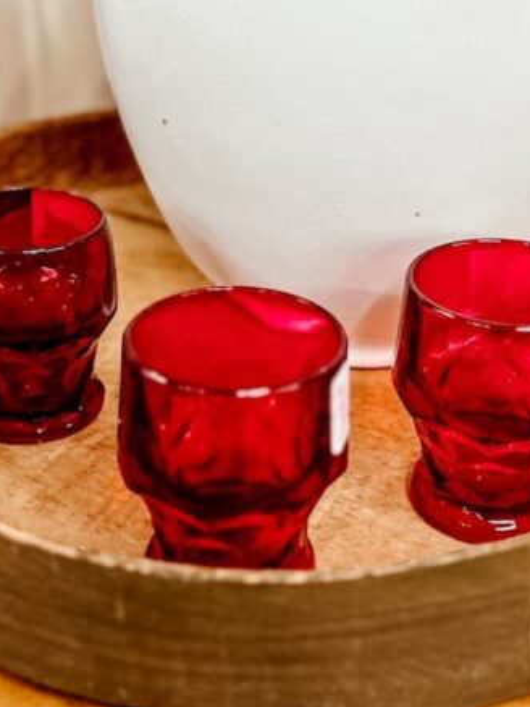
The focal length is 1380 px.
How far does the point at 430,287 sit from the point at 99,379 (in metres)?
0.18

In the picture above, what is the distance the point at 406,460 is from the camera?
59cm

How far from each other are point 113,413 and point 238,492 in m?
0.16

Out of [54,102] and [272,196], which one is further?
[54,102]

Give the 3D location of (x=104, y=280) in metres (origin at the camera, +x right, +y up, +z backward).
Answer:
(-0.07, 0.03, -0.59)

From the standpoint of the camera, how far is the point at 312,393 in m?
0.46

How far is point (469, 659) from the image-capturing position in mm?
460

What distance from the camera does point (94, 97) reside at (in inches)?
36.6

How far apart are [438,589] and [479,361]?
0.40 ft

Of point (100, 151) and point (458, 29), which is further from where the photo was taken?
point (100, 151)

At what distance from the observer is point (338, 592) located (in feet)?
1.43

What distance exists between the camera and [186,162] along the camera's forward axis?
59cm

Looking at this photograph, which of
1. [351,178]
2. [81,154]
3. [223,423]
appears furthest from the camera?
[81,154]

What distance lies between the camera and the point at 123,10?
0.57 metres

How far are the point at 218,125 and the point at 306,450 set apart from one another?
0.16m

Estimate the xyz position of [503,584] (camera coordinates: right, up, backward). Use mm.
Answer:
(76, -73, -446)

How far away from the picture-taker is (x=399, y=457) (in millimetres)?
594

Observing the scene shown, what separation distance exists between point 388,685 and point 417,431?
0.13m

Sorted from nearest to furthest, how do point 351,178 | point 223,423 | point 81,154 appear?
point 223,423
point 351,178
point 81,154

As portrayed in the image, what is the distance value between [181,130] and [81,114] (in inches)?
10.1

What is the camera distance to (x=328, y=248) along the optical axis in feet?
1.93

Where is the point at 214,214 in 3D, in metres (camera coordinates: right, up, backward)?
(-0.02, 0.06, -0.60)

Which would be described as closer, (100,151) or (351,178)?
(351,178)
